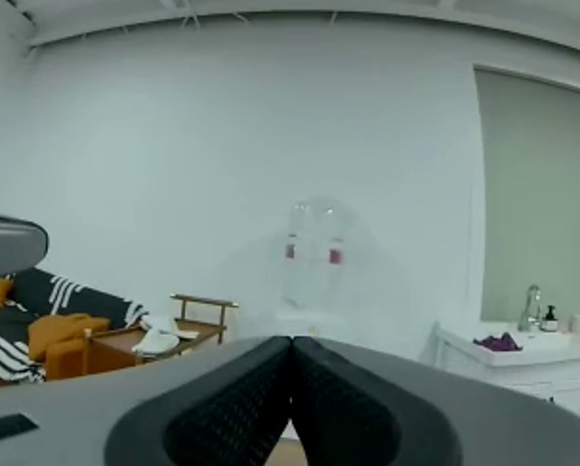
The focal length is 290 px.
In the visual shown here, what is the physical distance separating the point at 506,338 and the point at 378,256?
2.363 feet

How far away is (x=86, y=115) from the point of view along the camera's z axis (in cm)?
192.8

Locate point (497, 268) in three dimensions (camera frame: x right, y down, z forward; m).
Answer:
(1.162, 0.228, 1.427)

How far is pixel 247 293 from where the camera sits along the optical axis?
1595 mm

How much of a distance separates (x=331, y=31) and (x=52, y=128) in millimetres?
2448

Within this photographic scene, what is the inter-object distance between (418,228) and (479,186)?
17.72 inches

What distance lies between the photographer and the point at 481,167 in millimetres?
1452

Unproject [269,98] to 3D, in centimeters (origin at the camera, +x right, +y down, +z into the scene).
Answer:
(-13.0, -85.1, 169.1)

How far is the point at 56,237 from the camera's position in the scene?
1844 millimetres

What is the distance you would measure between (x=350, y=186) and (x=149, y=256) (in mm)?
1289

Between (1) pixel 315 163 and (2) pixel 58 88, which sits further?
(2) pixel 58 88

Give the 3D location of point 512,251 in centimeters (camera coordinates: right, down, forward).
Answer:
(127.7, 13.8, 142.5)

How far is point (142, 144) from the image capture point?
180.5 centimetres

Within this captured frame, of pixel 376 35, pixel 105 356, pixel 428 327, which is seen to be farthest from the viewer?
pixel 376 35

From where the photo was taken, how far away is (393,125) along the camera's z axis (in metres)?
1.550

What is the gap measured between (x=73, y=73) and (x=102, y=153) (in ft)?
3.488

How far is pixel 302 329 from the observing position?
1.104 meters

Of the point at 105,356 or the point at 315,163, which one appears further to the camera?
the point at 315,163

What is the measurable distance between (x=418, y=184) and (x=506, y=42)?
4.471 ft

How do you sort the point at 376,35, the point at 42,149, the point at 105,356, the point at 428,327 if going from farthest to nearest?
the point at 42,149 > the point at 376,35 > the point at 428,327 > the point at 105,356

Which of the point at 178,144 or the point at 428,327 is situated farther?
the point at 178,144

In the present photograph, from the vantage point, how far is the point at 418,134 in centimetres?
152.4

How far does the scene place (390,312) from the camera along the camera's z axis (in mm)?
1455
